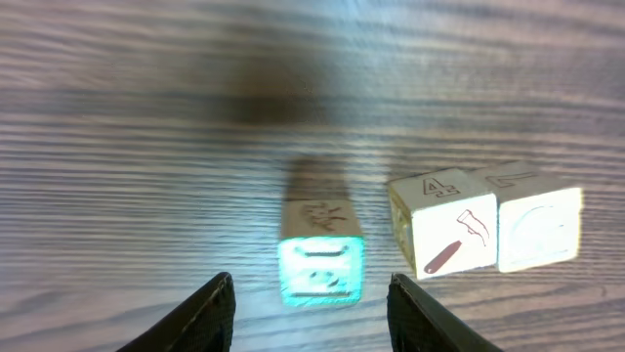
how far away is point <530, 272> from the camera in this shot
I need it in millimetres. approximately 156 millimetres
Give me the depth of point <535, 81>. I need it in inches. approximately 5 inches
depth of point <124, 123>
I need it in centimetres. approximately 12 centimetres
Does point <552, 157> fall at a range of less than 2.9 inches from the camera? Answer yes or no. no
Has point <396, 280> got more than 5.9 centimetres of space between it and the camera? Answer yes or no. yes
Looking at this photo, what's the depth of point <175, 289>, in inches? approximately 6 inches
